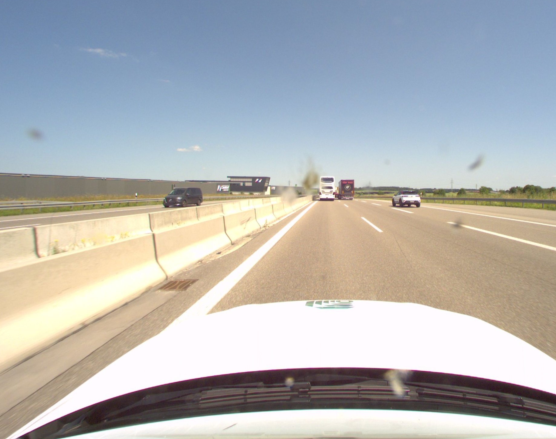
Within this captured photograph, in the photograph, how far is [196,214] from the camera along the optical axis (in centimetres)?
1315

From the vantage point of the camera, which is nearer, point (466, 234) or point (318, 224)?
point (466, 234)

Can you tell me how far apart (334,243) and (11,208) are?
80.2 feet

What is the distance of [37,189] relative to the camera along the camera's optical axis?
7576 cm

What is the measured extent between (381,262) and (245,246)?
12.9ft

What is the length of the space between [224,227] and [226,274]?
10.6ft

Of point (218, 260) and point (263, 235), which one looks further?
point (263, 235)

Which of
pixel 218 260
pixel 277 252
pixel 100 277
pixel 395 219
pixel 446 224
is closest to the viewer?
pixel 100 277

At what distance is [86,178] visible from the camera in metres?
88.4

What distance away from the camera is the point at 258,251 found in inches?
307

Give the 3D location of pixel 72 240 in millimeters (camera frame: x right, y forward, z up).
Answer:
(-4192, 7019, -375)

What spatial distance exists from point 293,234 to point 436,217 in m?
9.51

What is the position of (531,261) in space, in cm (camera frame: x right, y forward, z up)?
(526, 546, -89)

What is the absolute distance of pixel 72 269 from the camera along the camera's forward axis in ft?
13.2

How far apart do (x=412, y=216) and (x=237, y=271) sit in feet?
44.0

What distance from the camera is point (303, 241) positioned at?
29.7ft

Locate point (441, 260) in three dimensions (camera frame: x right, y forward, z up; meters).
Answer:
(3.51, 5.93, -0.88)

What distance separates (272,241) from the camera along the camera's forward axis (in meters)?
9.31

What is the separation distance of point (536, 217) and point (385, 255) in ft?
42.7

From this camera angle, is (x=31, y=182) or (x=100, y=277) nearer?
(x=100, y=277)

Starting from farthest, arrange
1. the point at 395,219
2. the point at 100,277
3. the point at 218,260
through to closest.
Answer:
1. the point at 395,219
2. the point at 218,260
3. the point at 100,277

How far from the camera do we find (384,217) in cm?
1605

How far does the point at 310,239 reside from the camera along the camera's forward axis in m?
9.27
